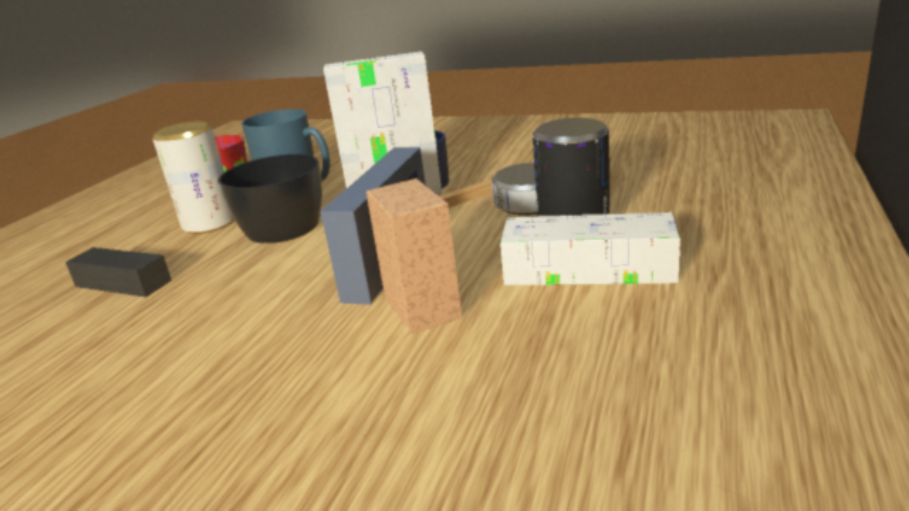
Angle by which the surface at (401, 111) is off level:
90°
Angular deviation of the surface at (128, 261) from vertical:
89°
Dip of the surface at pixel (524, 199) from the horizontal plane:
90°
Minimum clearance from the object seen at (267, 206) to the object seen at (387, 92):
1 inch
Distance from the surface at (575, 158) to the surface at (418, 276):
8 inches
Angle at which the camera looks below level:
26°
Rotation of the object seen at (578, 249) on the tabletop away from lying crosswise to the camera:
10°
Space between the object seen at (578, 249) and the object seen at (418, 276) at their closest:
2 inches
